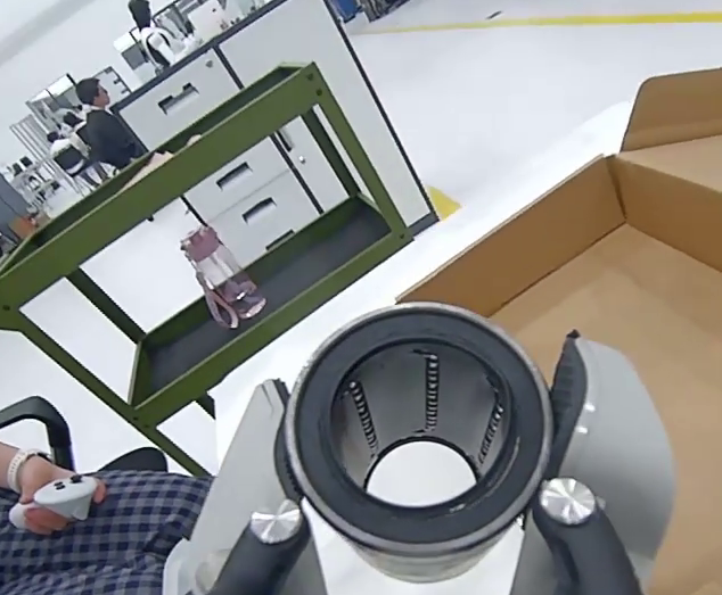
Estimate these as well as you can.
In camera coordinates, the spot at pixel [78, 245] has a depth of 0.955 m.
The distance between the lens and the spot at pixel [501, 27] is 3.853 m.
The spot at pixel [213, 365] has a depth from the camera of 1.074 m.
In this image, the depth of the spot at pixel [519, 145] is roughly 2.276 m.
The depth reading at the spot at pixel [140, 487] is 0.713 m.
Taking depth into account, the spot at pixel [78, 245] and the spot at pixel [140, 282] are 2.867 m apart.
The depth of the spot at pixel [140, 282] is 3.664 m.
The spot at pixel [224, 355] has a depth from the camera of 1.075 m.
